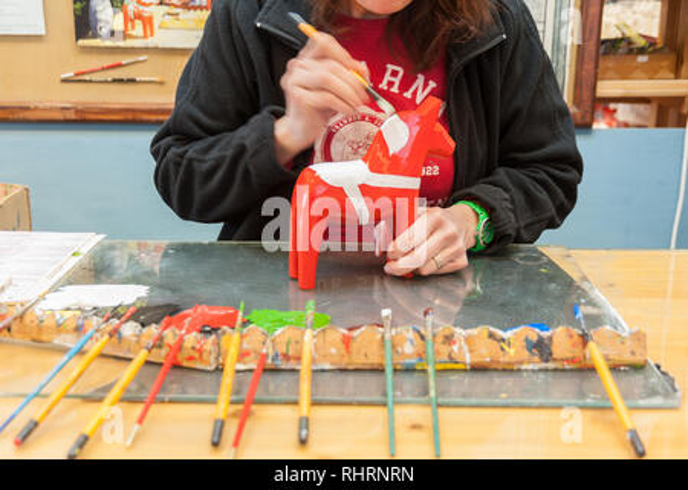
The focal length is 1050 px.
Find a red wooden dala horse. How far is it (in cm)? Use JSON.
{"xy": [366, 186], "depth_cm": 98.0}
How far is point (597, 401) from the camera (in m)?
0.81
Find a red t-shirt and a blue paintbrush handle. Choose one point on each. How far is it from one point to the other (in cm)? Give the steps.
Red t-shirt: at (395, 92), depth ≈ 117.2 cm
Blue paintbrush handle: at (433, 389), depth ≈ 81.0 cm
Gap in the image plane ≈ 28.3 cm
Depth gap = 117.2 - 81.0 = 36.2 cm
Total distance = sqrt(gap in the image plane^2 + depth gap^2) = sqrt(28.3^2 + 36.2^2) = 45.9 cm
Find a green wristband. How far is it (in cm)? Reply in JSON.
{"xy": [480, 227], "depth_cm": 112.2}
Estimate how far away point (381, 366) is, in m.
0.85
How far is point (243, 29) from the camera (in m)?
1.16
